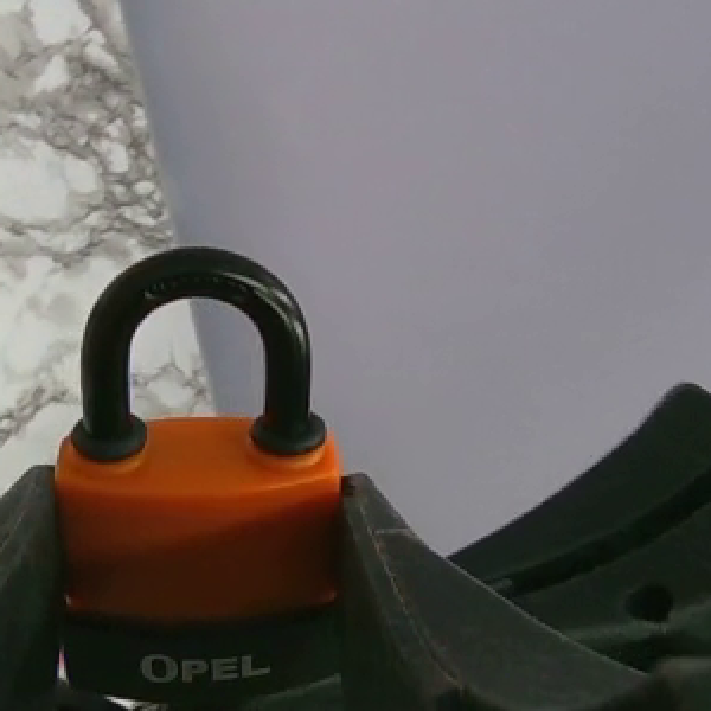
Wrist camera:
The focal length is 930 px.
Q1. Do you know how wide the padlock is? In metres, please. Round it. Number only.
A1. 0.04

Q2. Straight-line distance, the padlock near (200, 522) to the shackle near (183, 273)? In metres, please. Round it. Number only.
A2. 0.04

